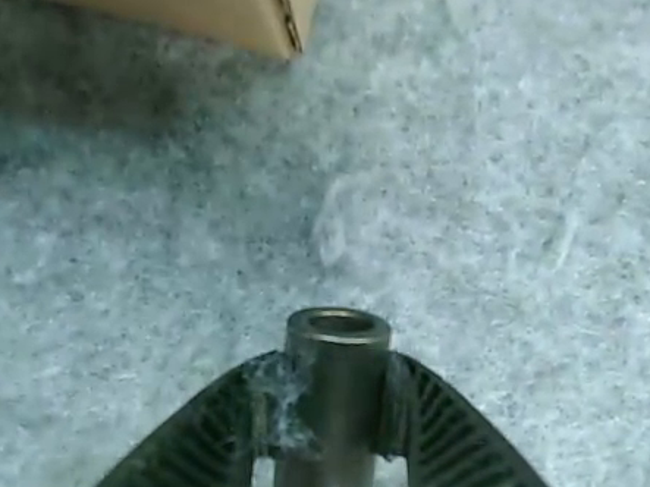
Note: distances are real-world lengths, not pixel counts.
(1) how far the spot at [75, 125] from the spot at [319, 392]
Tell me briefly.
Solution: It comes to 3 inches.
(2) Please identify which of the sleeve at [338, 424] and the spot at [263, 104] is nearest the camera. Tell me briefly.
Solution: The sleeve at [338, 424], it seems.
(3) What depth does the camera see the spot at [618, 69] at? Tell me briefly.
Solution: Depth: 6 inches.
(4) If I'm looking through this camera, how far away is the spot at [584, 49]? Tell me briefly.
Solution: Around 6 inches.
(5) Which one is less deep in the scene, the spot at [374, 360] or the spot at [75, 125]? Tell me briefly.
Solution: The spot at [374, 360] is nearer.
(6) What's the depth to the spot at [235, 27]? Tell me briefly.
Solution: The spot at [235, 27] sits about 5 inches away.
